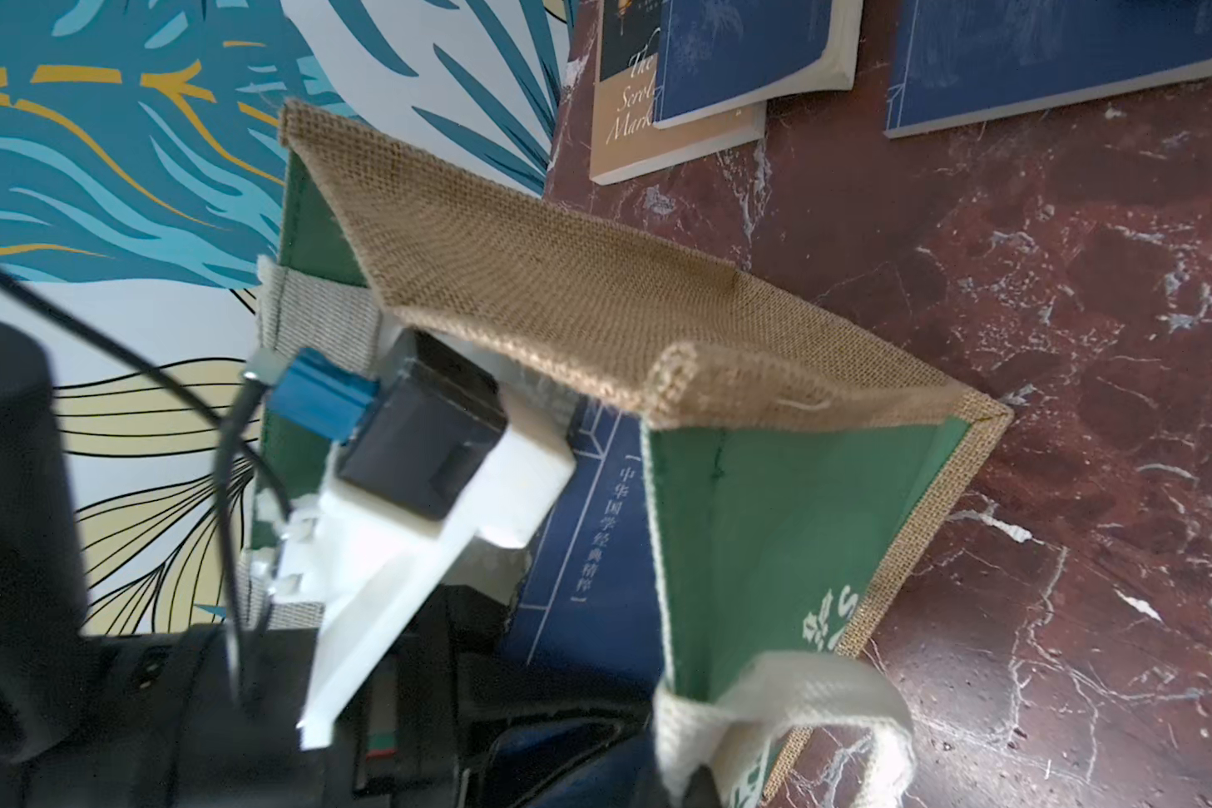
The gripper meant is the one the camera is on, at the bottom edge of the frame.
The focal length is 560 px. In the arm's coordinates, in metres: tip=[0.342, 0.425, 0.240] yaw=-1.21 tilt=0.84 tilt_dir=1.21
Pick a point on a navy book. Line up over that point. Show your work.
Navy book: pixel (1004, 49)
Where the gripper would land: (978, 608)
Error right in the picture ≈ 0.021 m
Error up in the picture ≈ 0.235 m
Picture right, in the arm's axes = (cos(yaw), sin(yaw)) = (cos(-1.21), sin(-1.21)) = (0.353, -0.936)
Picture up, in the arm's axes = (-sin(yaw), cos(yaw)) = (0.936, 0.353)
Move = error right × picture right + error up × picture up = 0.021 × (0.353, -0.936) + 0.235 × (0.936, 0.353) = (0.227, 0.063) m
Target = tip + move = (0.342, 0.425) + (0.227, 0.063) = (0.569, 0.488) m
Distance to move = √(0.227² + 0.063²) = 0.236 m
Already lined up (within 0.02 m)? 0.236 ≥ 0.02, so no
